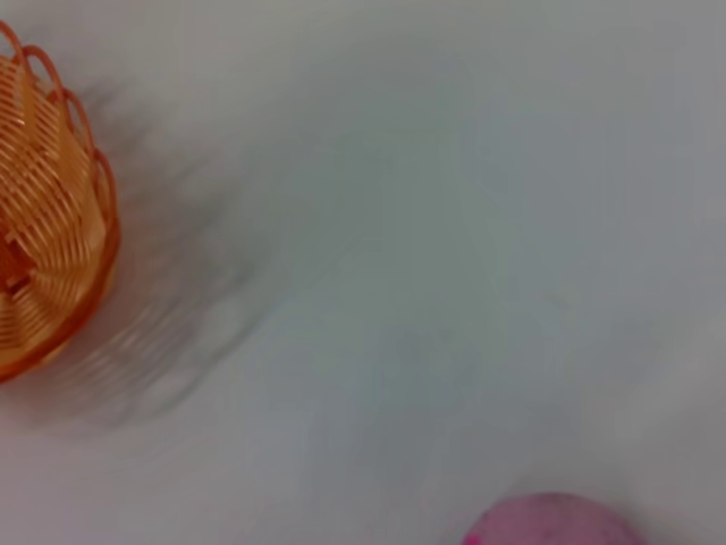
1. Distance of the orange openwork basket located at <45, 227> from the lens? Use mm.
279 mm
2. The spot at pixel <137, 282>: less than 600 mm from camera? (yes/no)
yes
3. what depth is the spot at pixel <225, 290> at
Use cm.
27.3 cm
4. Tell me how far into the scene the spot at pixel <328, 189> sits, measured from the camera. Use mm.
290 mm
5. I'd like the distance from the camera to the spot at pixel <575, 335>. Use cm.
25.1 cm
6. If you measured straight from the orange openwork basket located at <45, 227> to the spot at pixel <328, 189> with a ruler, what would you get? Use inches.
4.5 in
